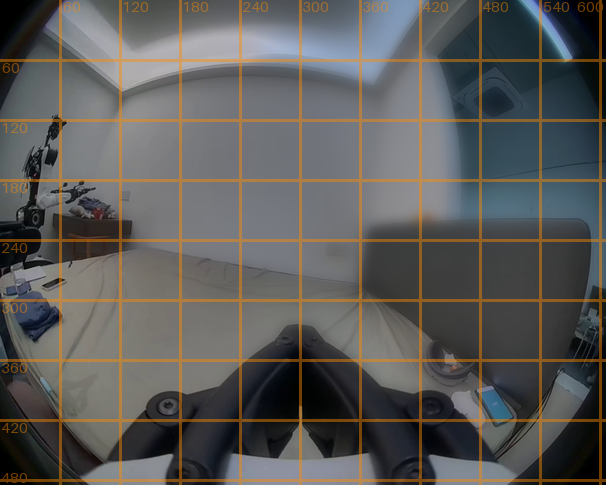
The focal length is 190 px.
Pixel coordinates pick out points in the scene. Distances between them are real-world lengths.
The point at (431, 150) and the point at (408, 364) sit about 103 cm from each other.
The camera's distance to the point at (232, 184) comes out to 145 cm.
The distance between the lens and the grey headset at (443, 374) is 34 cm.
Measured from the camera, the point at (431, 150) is 82 cm away.
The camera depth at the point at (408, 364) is 45 cm.
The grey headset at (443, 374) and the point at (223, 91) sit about 241 cm from each other.
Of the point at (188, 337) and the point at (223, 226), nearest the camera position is the point at (188, 337).
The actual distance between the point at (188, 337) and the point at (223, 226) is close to 114 cm.
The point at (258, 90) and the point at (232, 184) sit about 99 cm from each other.
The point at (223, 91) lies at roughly 138 cm from the camera.
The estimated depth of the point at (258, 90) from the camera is 140 cm.
